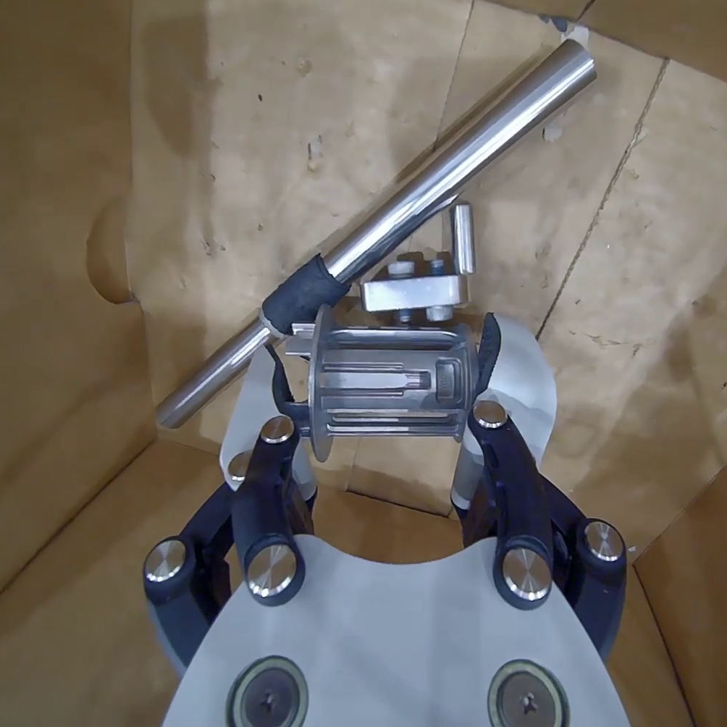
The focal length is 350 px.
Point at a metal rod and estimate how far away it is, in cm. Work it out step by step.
Position in the image: (460, 213)
Endpoints: (459, 203), (466, 275)
Size in pixels = √((466 − 459)² + (275 − 203)²) = 72 px
True size ≈ 2.6 cm
Depth = focal length × true size / size in pixels = 350 × 2.6 / 72 = 12.6 cm
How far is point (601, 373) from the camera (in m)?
0.151
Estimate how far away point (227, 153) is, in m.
0.135
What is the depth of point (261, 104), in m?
0.126
